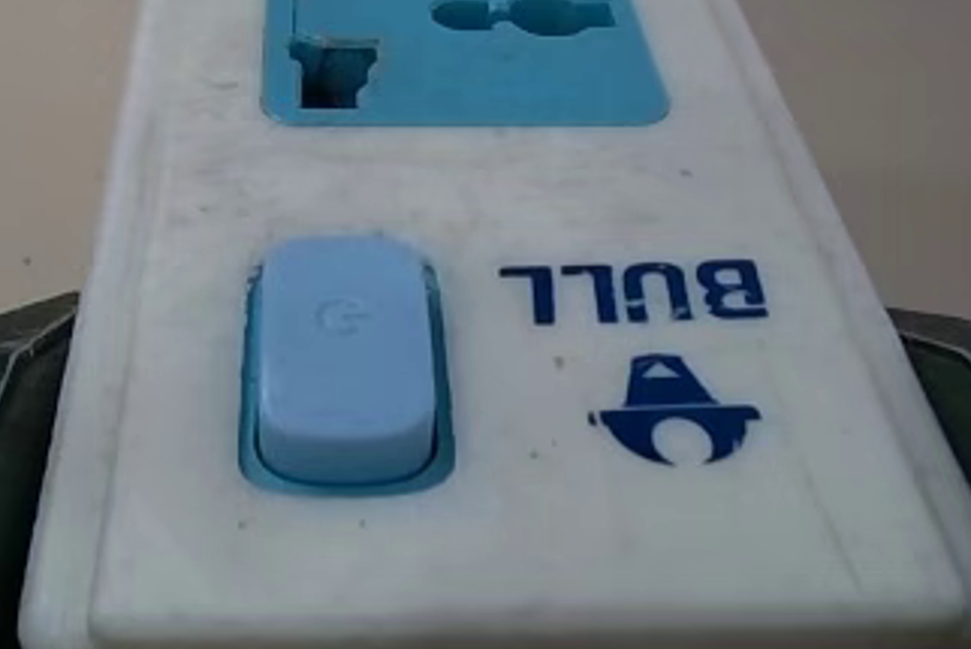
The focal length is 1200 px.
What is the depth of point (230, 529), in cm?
6.4
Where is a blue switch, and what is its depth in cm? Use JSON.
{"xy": [348, 366], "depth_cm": 6.7}
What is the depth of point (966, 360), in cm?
7.6
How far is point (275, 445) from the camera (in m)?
0.065
